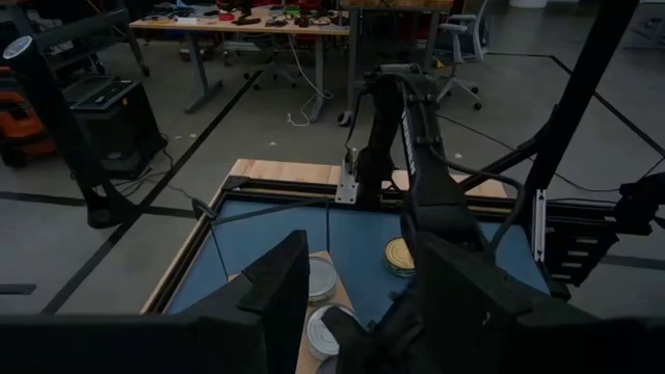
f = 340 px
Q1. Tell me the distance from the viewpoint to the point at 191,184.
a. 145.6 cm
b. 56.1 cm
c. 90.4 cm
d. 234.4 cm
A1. d

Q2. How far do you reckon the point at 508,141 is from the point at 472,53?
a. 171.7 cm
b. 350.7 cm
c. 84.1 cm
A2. c

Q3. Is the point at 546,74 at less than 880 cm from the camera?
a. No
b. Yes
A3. b

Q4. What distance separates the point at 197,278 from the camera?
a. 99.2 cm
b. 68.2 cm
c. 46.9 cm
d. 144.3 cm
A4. b

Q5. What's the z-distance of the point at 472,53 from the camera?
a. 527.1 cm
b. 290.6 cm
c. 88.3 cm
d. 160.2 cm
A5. b

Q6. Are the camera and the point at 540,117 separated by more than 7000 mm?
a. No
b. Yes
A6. a

